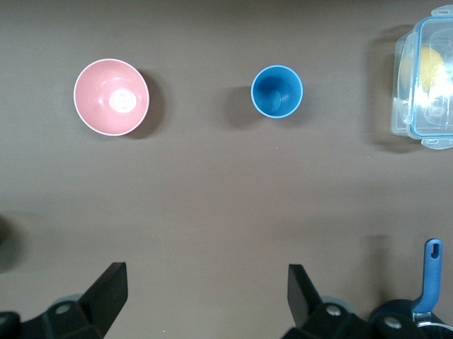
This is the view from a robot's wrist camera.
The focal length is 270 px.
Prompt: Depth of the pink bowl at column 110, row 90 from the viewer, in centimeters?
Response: 52.6

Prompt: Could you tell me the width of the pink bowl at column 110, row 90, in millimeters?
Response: 132

